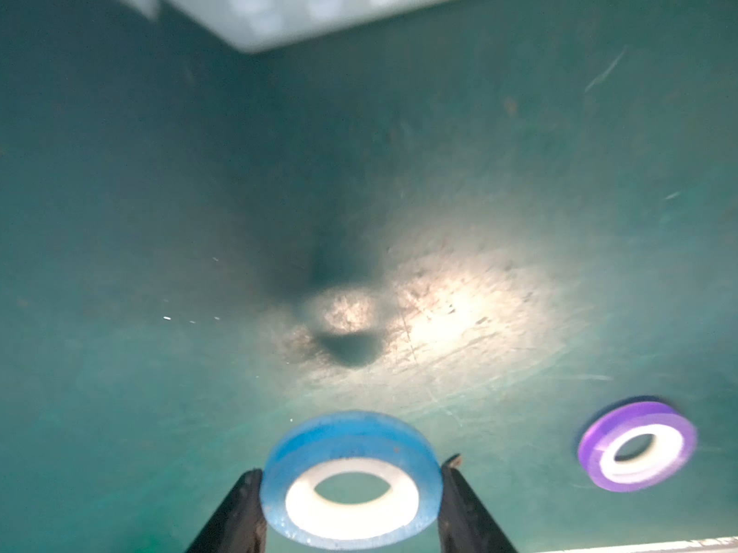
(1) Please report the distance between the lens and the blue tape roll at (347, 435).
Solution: 8.1cm
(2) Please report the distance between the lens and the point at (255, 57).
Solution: 9.8cm
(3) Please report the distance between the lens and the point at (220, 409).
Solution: 14.9cm
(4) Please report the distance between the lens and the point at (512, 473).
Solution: 17.8cm
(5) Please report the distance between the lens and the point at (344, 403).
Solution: 15.1cm
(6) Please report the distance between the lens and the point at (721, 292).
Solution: 13.9cm
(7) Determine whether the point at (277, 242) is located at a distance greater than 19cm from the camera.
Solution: Nope
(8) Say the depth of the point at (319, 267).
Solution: 12.5cm
